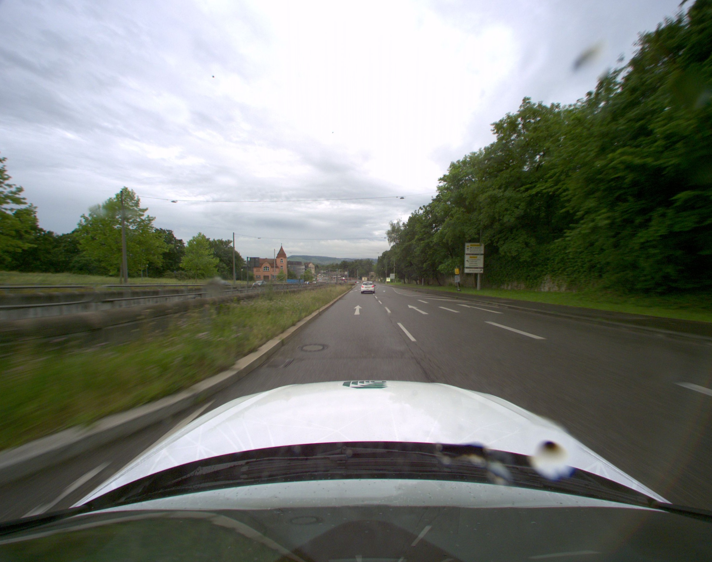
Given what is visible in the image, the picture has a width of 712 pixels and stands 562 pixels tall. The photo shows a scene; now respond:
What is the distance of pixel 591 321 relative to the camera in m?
9.11

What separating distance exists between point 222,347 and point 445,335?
5.29 metres

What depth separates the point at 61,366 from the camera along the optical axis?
3101 millimetres

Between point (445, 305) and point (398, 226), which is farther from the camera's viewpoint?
point (398, 226)

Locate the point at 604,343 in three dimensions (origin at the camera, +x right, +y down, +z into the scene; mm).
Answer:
(5517, 1438, 6032)

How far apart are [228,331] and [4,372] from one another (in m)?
3.10

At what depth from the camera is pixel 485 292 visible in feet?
75.8

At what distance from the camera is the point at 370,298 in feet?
77.7

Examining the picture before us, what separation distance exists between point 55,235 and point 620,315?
8495cm

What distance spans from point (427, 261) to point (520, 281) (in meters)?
22.9

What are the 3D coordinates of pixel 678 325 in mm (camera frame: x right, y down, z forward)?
(8976, 1285, 7519)

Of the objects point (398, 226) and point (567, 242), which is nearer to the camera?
point (567, 242)

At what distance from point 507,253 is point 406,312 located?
2088cm

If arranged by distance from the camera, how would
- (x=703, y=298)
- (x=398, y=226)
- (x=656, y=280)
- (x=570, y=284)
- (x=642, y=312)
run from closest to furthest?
(x=642, y=312) < (x=703, y=298) < (x=656, y=280) < (x=570, y=284) < (x=398, y=226)

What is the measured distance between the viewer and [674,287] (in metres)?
12.3

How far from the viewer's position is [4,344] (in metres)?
3.06

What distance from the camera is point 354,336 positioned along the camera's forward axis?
730 centimetres

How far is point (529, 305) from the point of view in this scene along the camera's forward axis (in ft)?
44.7

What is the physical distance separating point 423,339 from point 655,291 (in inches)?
544

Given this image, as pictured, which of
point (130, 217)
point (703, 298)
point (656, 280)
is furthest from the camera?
point (130, 217)

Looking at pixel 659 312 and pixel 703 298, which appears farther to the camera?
pixel 703 298

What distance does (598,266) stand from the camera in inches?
674

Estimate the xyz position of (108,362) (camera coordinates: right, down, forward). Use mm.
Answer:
(-3264, 1059, 3442)
